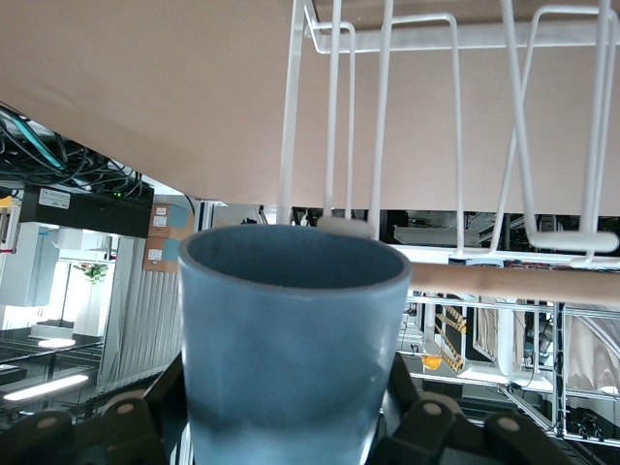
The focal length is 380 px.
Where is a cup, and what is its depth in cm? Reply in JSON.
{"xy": [294, 309], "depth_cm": 9.0}
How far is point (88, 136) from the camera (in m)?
0.522
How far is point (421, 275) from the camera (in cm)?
16.7
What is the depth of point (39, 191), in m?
0.671
